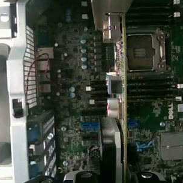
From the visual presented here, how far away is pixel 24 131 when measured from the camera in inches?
9.59

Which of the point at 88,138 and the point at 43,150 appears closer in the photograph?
the point at 43,150

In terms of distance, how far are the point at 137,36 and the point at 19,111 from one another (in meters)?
0.231

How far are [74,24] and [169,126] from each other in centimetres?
23.3

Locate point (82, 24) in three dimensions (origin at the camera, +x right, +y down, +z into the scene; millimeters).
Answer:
(-14, -109, 384)

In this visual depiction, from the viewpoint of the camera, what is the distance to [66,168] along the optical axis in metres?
0.400

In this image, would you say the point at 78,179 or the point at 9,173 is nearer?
the point at 78,179

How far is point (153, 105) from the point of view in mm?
392

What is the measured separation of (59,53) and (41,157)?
0.172m

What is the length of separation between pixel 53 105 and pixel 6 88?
0.293 ft

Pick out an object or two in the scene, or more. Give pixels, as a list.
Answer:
- dark flat gpu card (114,120)

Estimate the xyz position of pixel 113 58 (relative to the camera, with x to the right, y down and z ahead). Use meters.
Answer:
(0.037, -0.054, 0.387)

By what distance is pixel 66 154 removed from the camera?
398 mm

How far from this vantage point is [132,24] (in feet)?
1.256

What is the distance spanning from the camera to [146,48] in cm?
38.3

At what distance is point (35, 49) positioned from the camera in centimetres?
35.5

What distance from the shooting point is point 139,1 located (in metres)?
0.380

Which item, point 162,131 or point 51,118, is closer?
point 51,118
